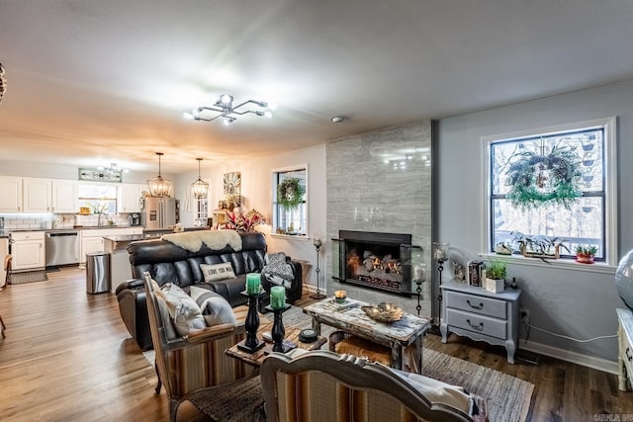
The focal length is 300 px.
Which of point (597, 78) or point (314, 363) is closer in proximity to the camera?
point (314, 363)

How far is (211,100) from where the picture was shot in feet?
10.1

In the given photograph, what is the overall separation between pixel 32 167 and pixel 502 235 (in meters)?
9.55

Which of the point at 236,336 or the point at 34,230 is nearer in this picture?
the point at 236,336

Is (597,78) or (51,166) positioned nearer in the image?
(597,78)

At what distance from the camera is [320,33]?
1.90 m

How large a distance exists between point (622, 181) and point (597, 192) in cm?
19

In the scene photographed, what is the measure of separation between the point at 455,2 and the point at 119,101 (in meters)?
3.04

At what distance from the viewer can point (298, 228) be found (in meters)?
5.66

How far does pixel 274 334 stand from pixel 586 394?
2.46 meters

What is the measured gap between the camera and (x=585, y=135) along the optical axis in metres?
2.91

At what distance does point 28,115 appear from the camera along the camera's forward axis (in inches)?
135

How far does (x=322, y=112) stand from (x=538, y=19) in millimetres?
2085

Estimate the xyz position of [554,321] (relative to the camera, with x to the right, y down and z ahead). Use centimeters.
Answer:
(233, 109, 298)

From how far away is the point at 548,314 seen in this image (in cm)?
302

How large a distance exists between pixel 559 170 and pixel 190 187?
326 inches

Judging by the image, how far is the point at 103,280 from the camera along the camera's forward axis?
5.18m

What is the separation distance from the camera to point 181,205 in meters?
9.09

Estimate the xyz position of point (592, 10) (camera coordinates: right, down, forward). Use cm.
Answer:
(154, -112, 169)

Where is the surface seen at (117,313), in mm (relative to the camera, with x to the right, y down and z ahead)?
(-2724, 1406, 4152)

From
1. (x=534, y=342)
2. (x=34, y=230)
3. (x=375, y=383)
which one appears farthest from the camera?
(x=34, y=230)

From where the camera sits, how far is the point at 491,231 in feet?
11.2

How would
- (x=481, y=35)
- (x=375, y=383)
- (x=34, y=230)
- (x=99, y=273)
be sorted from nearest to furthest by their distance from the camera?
(x=375, y=383)
(x=481, y=35)
(x=99, y=273)
(x=34, y=230)
